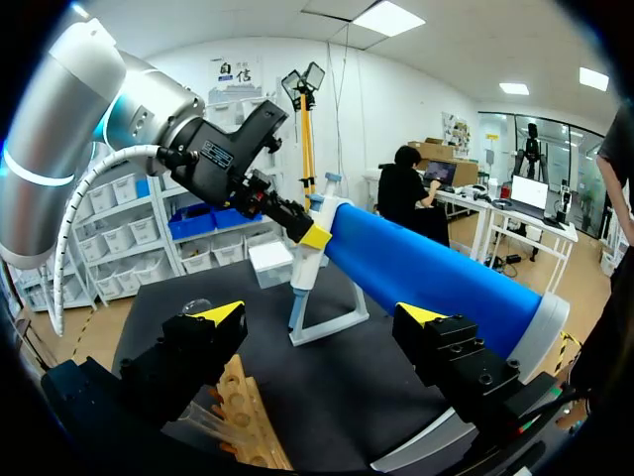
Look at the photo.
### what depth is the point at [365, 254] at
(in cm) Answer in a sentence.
From the lens, the point at [365, 254] is about 18.8 centimeters away.

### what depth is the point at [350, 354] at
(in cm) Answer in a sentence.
From the lens, the point at [350, 354] is about 32.4 centimeters away.

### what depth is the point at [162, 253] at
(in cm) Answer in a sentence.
From the lens, the point at [162, 253] is about 165.1 centimeters away.

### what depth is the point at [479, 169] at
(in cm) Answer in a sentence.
From the lens, the point at [479, 169] is about 395.5 centimeters away.

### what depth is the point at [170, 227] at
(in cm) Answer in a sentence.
From the lens, the point at [170, 227] is about 143.4 centimeters away.

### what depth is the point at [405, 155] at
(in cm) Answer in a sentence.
From the lens, the point at [405, 155] is about 144.4 centimeters away.

